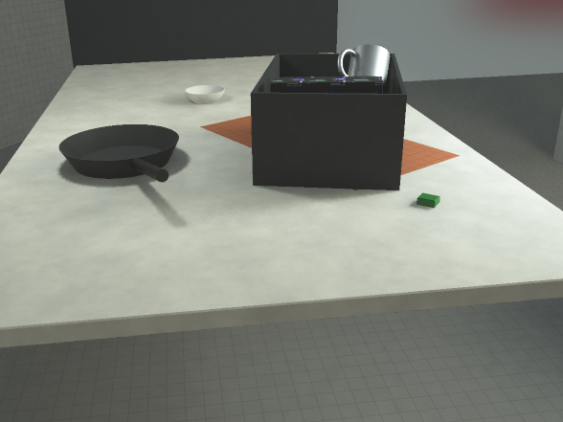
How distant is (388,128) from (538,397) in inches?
52.55

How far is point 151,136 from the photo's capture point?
132.4 cm

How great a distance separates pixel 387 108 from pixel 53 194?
0.606 metres

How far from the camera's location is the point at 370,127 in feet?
3.463

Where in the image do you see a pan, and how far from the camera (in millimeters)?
(120,148), 1313 millimeters

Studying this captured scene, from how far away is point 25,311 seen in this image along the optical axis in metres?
0.748

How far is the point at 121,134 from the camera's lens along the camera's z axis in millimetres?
1331

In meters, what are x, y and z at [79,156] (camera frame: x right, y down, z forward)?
(-0.419, -0.114, 1.261)

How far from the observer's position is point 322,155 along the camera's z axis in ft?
3.559

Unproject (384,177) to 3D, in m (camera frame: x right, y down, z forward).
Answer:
(0.179, -0.059, 1.089)

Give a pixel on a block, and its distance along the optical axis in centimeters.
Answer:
(428, 200), 102.9 centimeters

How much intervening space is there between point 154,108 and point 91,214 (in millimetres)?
685

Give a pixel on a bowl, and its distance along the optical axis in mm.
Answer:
(204,98), 1636 mm

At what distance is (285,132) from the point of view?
1075mm

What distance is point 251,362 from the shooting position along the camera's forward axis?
213.2 centimetres

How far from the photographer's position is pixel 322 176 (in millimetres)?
1101
